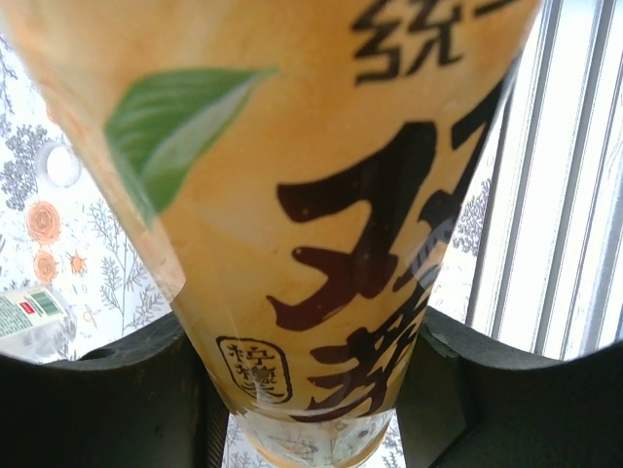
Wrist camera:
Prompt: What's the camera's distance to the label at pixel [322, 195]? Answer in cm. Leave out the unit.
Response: 4.8

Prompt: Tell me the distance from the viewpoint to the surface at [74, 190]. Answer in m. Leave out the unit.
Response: 0.344

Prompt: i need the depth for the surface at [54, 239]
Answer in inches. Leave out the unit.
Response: 13.9

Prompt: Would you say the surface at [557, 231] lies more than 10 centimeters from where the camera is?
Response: Yes

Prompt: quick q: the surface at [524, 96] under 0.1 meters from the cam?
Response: No

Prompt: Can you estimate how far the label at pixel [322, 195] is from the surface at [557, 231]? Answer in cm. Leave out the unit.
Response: 26.6

